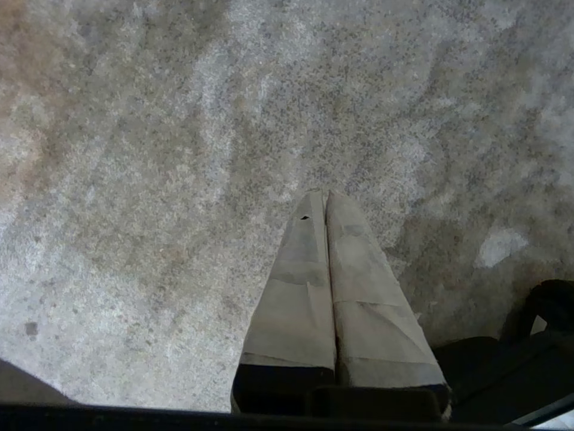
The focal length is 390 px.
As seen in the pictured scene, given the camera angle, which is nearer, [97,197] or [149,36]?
[149,36]

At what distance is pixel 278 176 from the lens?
48.7 centimetres

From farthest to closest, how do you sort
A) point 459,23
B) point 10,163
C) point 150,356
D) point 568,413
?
point 150,356 > point 10,163 > point 459,23 > point 568,413

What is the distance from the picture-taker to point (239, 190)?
1.614ft

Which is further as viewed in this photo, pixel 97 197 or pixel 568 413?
pixel 97 197

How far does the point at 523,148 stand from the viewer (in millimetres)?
471

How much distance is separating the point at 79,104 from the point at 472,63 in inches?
18.55

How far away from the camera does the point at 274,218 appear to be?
0.499m

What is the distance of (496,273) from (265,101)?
372mm

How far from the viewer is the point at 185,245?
510 millimetres

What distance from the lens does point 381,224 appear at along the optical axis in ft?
1.633

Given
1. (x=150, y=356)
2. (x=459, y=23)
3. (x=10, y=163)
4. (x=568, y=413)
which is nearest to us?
(x=568, y=413)

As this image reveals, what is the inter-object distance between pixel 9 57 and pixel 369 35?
427 mm

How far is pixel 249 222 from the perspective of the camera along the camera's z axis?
0.501 meters

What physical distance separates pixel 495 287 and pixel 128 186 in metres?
0.500

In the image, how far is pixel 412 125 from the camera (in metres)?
0.469

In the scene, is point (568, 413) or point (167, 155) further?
point (167, 155)

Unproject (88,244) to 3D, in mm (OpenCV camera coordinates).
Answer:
(-264, 39, 514)

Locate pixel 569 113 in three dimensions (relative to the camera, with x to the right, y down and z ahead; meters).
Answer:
(0.336, -0.121, 0.460)

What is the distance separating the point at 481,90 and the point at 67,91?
0.496m

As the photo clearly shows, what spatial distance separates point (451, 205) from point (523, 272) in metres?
0.137

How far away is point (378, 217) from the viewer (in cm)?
49.6

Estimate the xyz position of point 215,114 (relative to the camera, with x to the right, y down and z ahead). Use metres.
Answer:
(-0.087, -0.122, 0.473)
